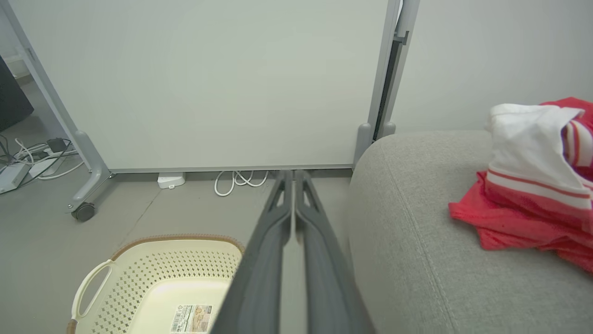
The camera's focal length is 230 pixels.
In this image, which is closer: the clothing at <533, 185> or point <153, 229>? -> clothing at <533, 185>
